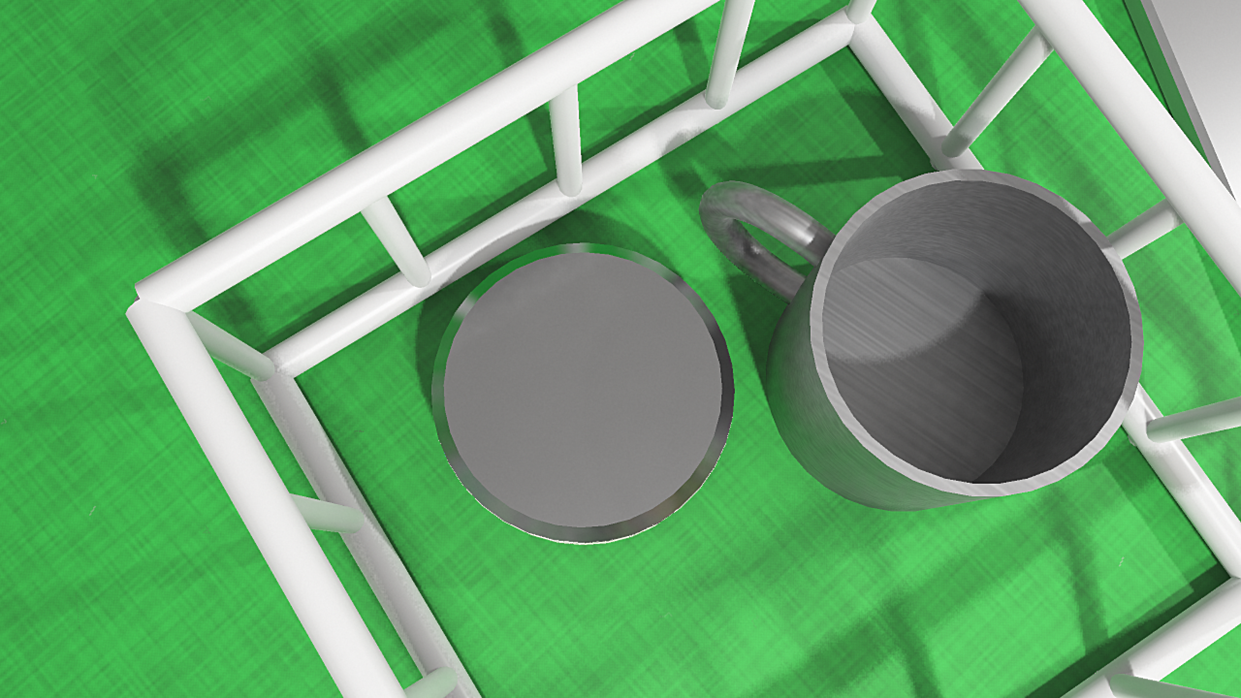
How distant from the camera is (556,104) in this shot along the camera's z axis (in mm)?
277

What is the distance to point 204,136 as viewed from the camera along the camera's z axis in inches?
14.17

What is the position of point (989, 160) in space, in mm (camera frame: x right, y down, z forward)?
(119, -61, 362)

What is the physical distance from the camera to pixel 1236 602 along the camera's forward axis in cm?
32.4

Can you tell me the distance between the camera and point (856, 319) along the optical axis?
34.8 cm

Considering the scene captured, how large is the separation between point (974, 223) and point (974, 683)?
135 mm

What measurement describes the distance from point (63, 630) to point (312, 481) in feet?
0.28

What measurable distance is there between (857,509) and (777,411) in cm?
3.9

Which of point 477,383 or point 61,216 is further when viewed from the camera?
point 61,216

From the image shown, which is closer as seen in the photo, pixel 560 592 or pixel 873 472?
pixel 873 472

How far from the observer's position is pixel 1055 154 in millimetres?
363

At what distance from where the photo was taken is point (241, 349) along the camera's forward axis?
30.3 cm

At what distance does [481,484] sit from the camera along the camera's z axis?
12.03 inches

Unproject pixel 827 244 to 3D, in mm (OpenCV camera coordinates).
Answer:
(53, -27, 287)

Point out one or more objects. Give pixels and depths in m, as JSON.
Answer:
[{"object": "can", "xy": [583, 393], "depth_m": 0.311}]

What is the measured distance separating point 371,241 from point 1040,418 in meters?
0.21

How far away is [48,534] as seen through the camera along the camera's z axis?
336mm

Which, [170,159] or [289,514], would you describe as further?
[170,159]
